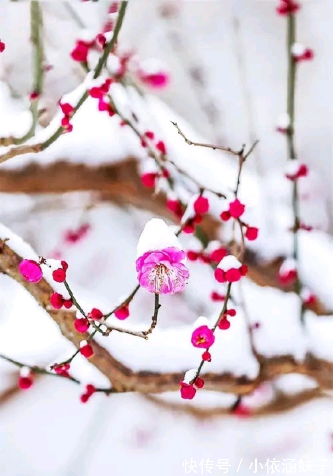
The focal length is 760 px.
Q: Would the surface at (256, 259) be more than 100 cm from the camera in this shot?
A: no
Q: What's the camera depth reading for the thin dark twig seen at (213, 330), in cm? Tell me briefly.
A: Somewhere near 36.6 cm.
Q: camera to the surface at (138, 383) distance pls
Report lengths in cm. Tell me briefly.
A: 44.6 cm, roughly.
Q: Judging from the image, how far is the surface at (153, 276) from the thin dark twig seen at (213, 330), in cm? Tell me briefly.
A: ~5.2 cm
Q: How far does the surface at (329, 348) lie from the point of view of this shot, in cm? Answer in a sentence.
A: That's 49.7 cm.
Q: Is the gap between the camera and the surface at (153, 276) smaller than 20 cm?
A: no
